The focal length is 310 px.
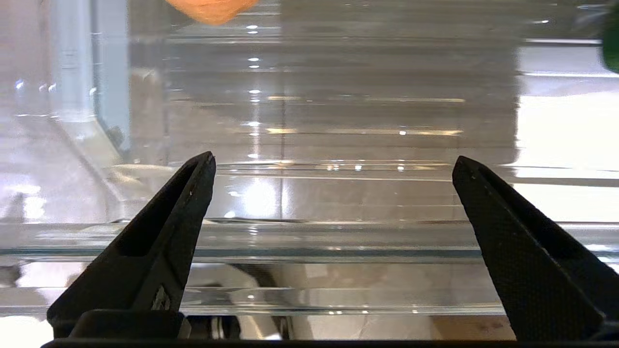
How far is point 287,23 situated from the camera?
0.947 ft

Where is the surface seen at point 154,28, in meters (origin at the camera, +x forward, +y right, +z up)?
(0.290, -0.146, 0.137)

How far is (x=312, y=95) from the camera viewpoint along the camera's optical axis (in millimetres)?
293

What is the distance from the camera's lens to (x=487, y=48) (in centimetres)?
28.8

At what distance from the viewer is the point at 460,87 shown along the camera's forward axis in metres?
0.284

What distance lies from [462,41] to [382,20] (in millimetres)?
76

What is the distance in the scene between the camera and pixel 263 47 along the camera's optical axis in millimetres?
291

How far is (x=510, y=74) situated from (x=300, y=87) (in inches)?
7.60

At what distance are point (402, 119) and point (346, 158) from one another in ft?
0.211

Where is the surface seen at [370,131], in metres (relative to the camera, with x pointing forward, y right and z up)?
(0.292, 0.055, 0.041)

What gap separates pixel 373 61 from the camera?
0.291 metres

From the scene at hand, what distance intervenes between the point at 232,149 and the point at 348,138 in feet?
0.352

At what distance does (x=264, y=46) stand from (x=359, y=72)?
92mm

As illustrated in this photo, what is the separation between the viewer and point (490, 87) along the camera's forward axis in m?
0.285

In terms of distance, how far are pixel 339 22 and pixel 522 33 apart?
0.553ft

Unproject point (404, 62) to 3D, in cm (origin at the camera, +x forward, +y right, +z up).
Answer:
(29.0, 8.6, 10.4)

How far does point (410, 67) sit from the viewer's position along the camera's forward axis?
0.289 m

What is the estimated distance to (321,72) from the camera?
29.1 cm
